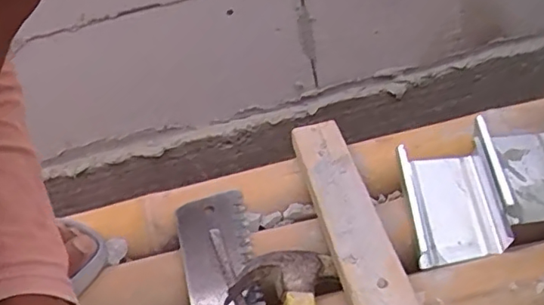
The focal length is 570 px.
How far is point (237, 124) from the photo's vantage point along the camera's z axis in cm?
82.7

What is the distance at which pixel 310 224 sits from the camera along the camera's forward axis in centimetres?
53.5

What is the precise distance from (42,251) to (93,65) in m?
0.465

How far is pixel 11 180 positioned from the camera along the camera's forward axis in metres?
0.394

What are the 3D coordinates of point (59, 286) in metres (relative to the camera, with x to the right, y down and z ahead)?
(-0.142, 0.089, 0.380)

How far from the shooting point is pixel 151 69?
799 millimetres

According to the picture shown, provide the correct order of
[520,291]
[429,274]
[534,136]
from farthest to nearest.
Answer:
1. [534,136]
2. [429,274]
3. [520,291]

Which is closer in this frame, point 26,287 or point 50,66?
point 26,287

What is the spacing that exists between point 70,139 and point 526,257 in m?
0.618

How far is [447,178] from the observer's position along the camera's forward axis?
0.537 m

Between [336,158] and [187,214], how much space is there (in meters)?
0.154

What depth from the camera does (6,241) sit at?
37.2cm

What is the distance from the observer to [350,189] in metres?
0.506

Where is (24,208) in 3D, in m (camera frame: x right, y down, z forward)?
(-0.170, 0.039, 0.393)

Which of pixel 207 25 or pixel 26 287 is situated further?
pixel 207 25

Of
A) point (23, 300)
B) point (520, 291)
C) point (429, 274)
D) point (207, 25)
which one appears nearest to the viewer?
point (23, 300)

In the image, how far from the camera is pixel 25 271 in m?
0.369

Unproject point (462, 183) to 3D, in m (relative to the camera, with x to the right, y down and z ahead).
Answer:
(0.173, 0.028, 0.519)

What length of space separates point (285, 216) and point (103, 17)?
14.01 inches

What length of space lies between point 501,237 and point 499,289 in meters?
0.050

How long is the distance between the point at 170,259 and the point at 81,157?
0.374 metres

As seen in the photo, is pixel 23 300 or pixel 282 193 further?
pixel 282 193

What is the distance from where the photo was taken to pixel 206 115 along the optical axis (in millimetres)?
823
